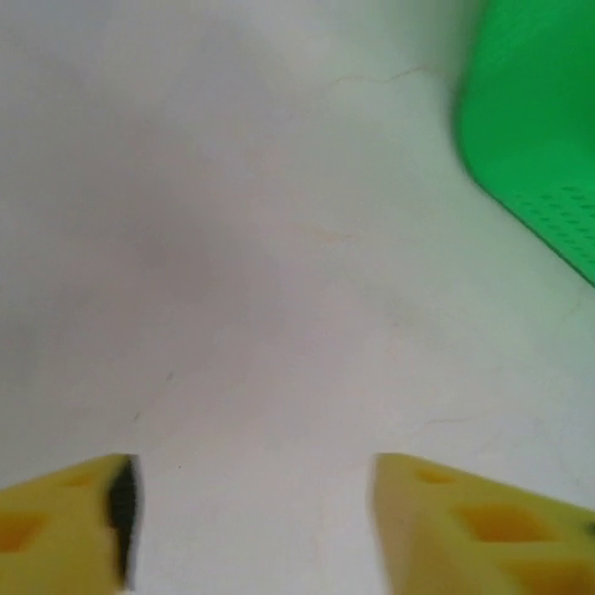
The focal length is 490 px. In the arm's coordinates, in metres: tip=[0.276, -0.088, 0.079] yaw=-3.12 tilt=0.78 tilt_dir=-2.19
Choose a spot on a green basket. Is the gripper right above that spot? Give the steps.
Green basket: at (549, 110)
Where the gripper would land: (145, 439)
Error right in the image ≈ 0.135 m
Error up in the image ≈ 0.116 m
Image right, in the arm's axes = (cos(yaw), sin(yaw)) = (cos(-3.12), sin(-3.12)) = (-1.000, -0.022)
Image up, in the arm's axes = (-sin(yaw), cos(yaw)) = (0.022, -1.000)
Move = error right * image right + error up * image up = 0.135 * (-1.000, -0.022) + 0.116 * (0.022, -1.000) = (-0.132, -0.119) m
Target = tip + move = (0.276, -0.088) + (-0.132, -0.119) = (0.144, -0.207) m
Length of the move = sqrt((-0.132)^2 + (-0.119)^2) = 0.178 m
Lined up (within 0.02 m)? 0.178 >= 0.02, so no
